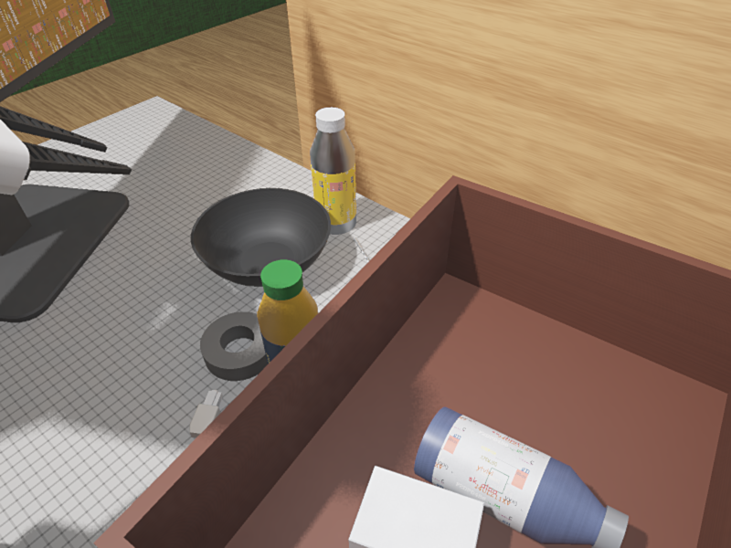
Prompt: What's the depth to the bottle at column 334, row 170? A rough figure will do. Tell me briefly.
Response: The camera is 57 cm from the bottle at column 334, row 170.

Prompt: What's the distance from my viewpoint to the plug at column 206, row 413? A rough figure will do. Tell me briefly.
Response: The plug at column 206, row 413 sits about 44 cm away.

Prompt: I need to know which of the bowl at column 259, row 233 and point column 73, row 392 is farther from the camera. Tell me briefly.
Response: The bowl at column 259, row 233 lies farther out.

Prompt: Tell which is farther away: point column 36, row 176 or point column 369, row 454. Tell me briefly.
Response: Point column 36, row 176 is deeper.

